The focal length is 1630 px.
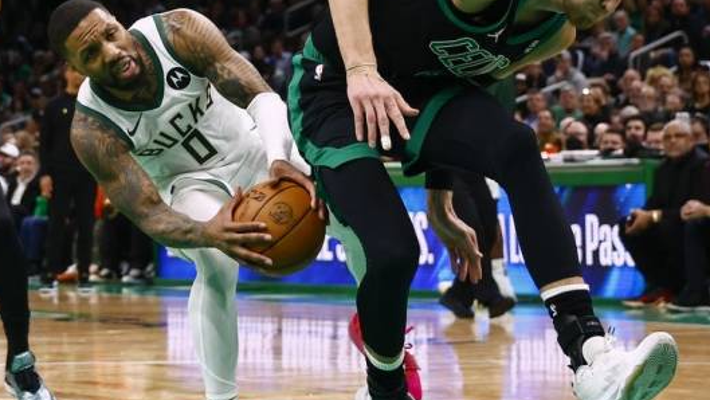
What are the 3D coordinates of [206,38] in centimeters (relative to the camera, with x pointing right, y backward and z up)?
(-49, -532, 53)

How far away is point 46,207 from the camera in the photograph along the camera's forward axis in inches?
672

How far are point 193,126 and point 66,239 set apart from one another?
10.8 meters

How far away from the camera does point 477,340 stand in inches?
371

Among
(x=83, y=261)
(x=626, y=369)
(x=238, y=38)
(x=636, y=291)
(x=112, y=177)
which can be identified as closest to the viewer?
(x=626, y=369)

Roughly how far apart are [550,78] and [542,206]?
12112mm

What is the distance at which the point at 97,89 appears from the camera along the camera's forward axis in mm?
5272

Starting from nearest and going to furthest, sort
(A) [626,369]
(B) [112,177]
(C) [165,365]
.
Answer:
(A) [626,369], (B) [112,177], (C) [165,365]

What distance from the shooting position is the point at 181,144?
212 inches

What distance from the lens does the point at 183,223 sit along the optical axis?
485cm

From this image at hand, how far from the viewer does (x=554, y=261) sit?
438 cm

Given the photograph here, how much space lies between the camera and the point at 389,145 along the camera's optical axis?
4.22 metres

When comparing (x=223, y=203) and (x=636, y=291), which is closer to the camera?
(x=223, y=203)

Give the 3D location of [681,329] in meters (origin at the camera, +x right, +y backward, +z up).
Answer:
(2.00, -10.09, -0.79)

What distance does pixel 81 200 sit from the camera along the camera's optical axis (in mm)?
14260

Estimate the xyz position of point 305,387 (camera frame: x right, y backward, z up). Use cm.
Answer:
(-22, -712, -82)

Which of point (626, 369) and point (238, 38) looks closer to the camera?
point (626, 369)

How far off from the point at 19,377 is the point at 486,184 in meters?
5.40

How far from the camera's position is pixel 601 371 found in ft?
13.6

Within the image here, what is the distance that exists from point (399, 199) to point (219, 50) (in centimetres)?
99

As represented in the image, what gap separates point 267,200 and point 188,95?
2.56 feet

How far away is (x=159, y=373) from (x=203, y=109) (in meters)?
2.53

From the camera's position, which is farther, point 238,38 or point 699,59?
point 238,38
